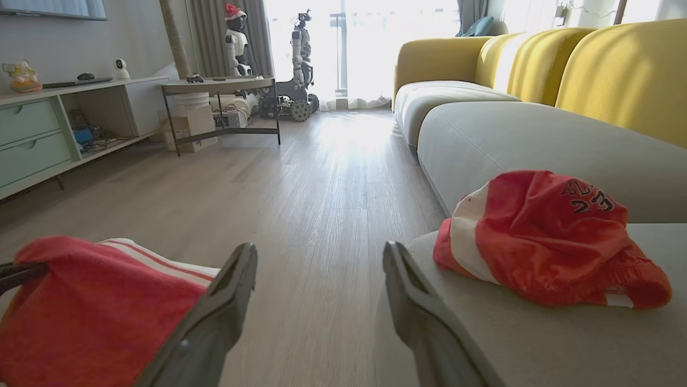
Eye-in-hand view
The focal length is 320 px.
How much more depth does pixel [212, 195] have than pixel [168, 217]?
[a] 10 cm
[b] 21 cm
[b]
